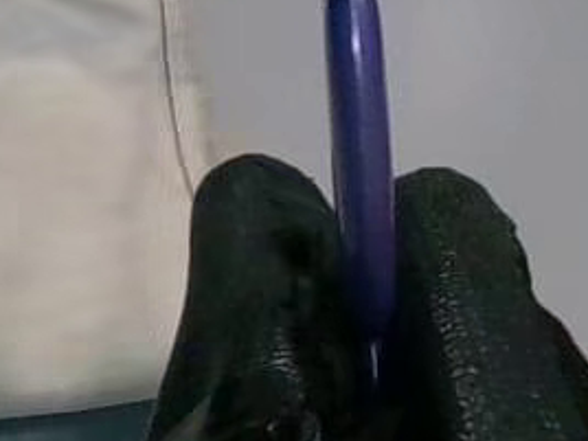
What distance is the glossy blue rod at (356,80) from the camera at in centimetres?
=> 7.5 cm
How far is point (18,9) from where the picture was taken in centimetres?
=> 38.2 cm
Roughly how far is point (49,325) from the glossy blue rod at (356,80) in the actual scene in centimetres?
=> 19.4 cm
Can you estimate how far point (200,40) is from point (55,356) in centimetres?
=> 20.7 cm
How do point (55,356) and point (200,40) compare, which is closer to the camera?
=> Point (55,356)
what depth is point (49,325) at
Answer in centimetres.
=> 25.0 cm
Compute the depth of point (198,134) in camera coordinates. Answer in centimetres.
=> 34.2 cm
